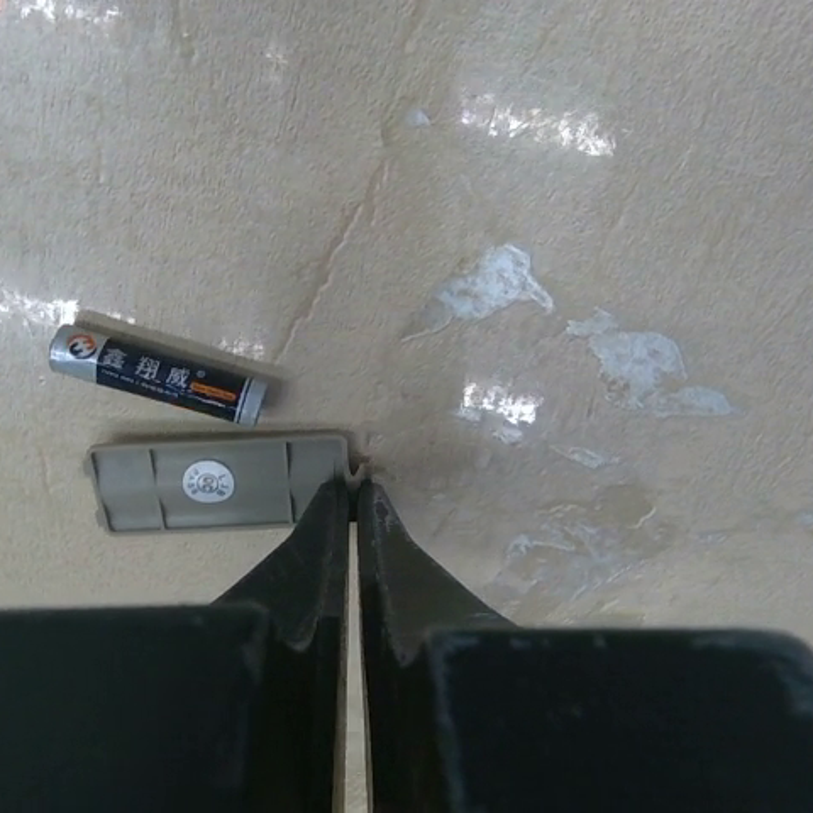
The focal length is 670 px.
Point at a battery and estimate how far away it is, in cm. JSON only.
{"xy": [85, 354], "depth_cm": 13.6}
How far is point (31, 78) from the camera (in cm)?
11.6
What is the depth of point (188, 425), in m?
0.146
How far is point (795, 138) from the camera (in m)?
0.120
